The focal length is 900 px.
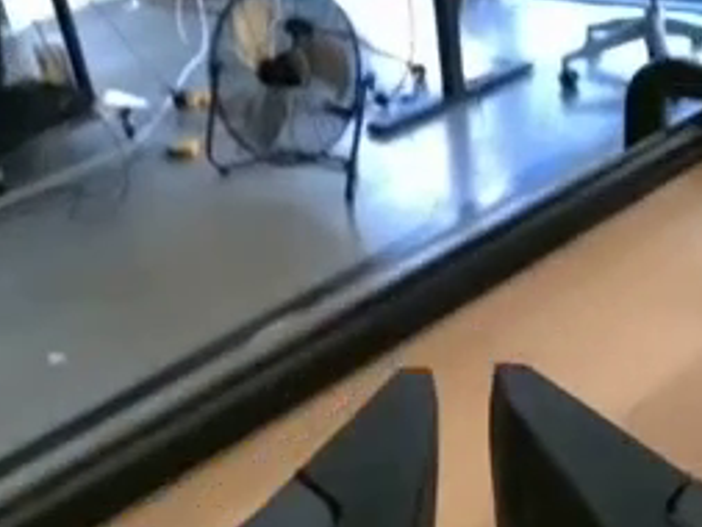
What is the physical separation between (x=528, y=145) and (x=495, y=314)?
2.648m

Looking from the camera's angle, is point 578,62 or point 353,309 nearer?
point 353,309

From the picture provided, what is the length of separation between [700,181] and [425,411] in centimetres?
45.8

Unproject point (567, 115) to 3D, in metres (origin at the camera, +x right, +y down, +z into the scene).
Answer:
(0.770, -0.526, 3.180)

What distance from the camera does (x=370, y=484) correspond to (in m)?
0.074

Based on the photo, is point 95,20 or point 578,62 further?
point 95,20

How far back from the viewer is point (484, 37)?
4.001 metres

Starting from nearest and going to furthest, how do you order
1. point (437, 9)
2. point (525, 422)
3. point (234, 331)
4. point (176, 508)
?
point (525, 422), point (176, 508), point (234, 331), point (437, 9)

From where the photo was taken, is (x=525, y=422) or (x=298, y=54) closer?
(x=525, y=422)

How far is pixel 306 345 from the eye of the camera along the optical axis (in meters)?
0.391

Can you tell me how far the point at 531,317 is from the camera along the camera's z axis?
0.412 metres

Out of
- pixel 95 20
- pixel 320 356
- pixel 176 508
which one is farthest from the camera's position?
pixel 95 20

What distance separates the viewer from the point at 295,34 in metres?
2.862

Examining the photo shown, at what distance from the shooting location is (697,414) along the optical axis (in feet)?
1.112

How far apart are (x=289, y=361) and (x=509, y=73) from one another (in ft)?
10.891

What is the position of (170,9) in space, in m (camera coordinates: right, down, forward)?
(-0.995, -1.405, 4.985)

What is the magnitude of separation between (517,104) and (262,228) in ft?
3.895

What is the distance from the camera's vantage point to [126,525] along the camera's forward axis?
333 millimetres

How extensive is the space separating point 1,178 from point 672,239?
3.181m

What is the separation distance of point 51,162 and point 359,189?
131.2cm

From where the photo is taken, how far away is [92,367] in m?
2.176

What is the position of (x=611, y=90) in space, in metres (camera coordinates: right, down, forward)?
(0.965, -0.640, 3.304)

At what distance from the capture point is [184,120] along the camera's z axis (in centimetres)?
360.5
